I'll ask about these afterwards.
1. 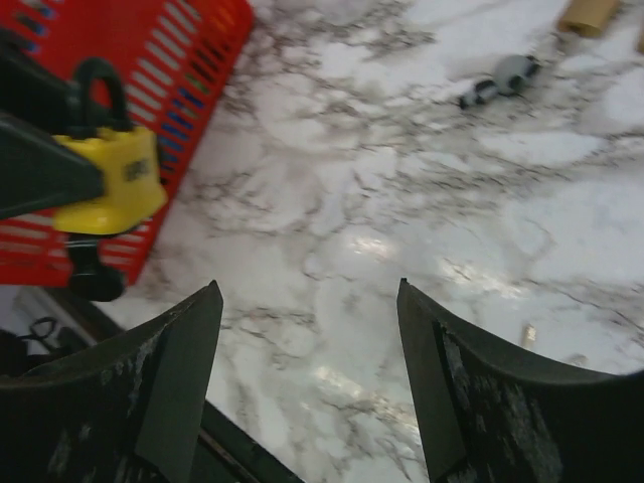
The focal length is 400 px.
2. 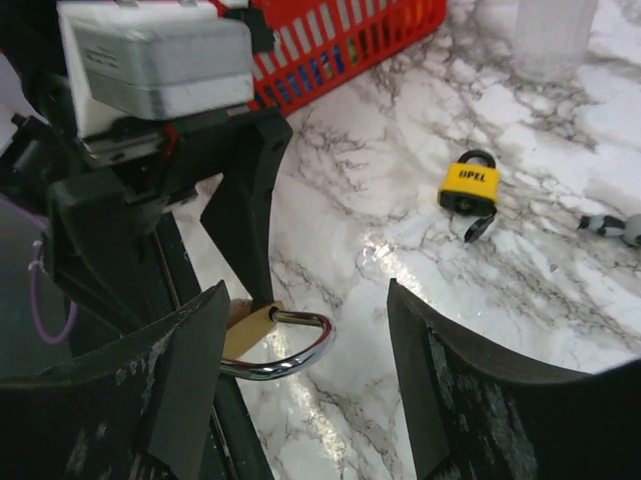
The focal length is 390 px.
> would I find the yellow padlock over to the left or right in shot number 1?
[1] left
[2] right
1
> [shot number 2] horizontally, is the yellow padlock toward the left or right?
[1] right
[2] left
1
